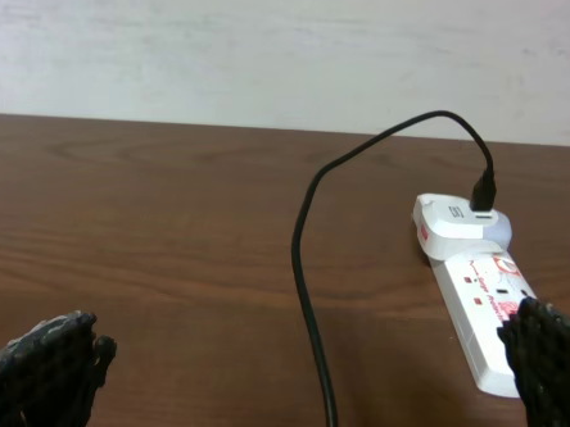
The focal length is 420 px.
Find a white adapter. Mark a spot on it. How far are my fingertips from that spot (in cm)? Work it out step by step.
Where the fingertips would meet: pixel (289, 347), depth ≈ 9.5 cm
White adapter: pixel (464, 236), depth ≈ 34.9 cm
Ahead = object depth − fingertip depth = 34.9 − 9.5 = 25.4 cm
Right of the fingertips ≈ 14.6 cm
Down from the fingertips ≈ 0.1 cm
Total distance = √(ahead² + right² + down²) = √(25.4² + 14.6² + 0.1²) = 29.3 cm
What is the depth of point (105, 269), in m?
0.348
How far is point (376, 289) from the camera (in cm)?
34.1
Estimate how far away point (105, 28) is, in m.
0.553
